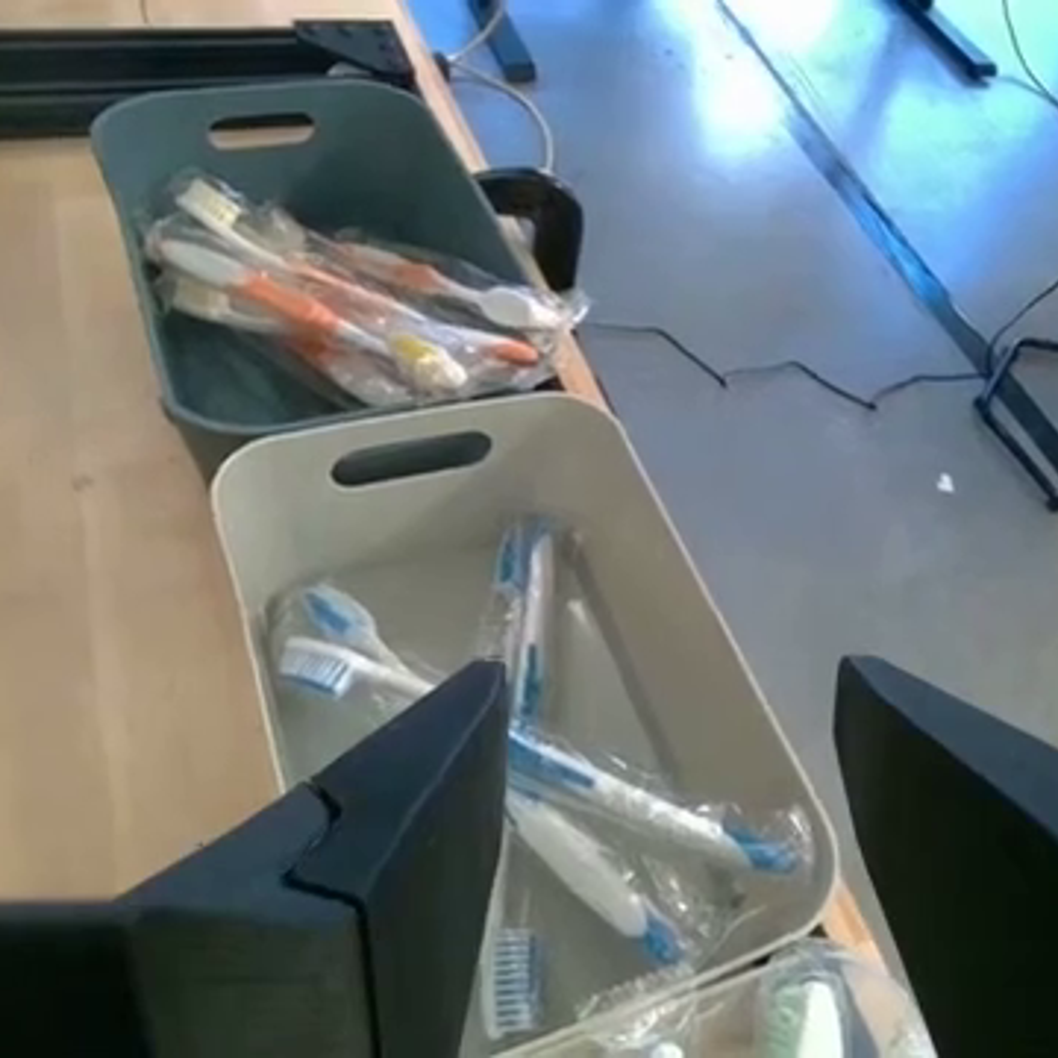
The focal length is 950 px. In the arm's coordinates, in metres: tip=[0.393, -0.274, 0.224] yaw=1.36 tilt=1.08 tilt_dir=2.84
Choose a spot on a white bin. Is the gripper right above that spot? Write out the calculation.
White bin: at (477, 465)
Spot straight below the gripper: below the image
Error right in the image: about -0.029 m
Error up in the image: about 0.186 m
Image right, in the arm's axes = (cos(yaw), sin(yaw)) = (cos(1.36), sin(1.36)) = (0.209, 0.978)
Image up, in the arm's axes = (-sin(yaw), cos(yaw)) = (-0.978, 0.209)
Move = error right * image right + error up * image up = -0.029 * (0.209, 0.978) + 0.186 * (-0.978, 0.209) = (-0.188, 0.011) m
Target = tip + move = (0.393, -0.274) + (-0.188, 0.011) = (0.205, -0.263) m
Length of the move = sqrt((-0.188)^2 + 0.011^2) = 0.188 m
Lined up (within 0.02 m)? 0.188 >= 0.02, so no
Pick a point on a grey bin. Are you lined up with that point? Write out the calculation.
Grey bin: at (374, 174)
Spot straight below the gripper: below the image
Error right in the image: about -0.093 m
Error up in the image: about 0.363 m
Image right, in the arm's axes = (cos(yaw), sin(yaw)) = (cos(1.36), sin(1.36)) = (0.209, 0.978)
Image up, in the arm's axes = (-sin(yaw), cos(yaw)) = (-0.978, 0.209)
Move = error right * image right + error up * image up = -0.093 * (0.209, 0.978) + 0.363 * (-0.978, 0.209) = (-0.374, -0.015) m
Target = tip + move = (0.393, -0.274) + (-0.374, -0.015) = (0.019, -0.289) m
Length of the move = sqrt((-0.374)^2 + (-0.015)^2) = 0.374 m
Lined up (within 0.02 m)? 0.374 >= 0.02, so no
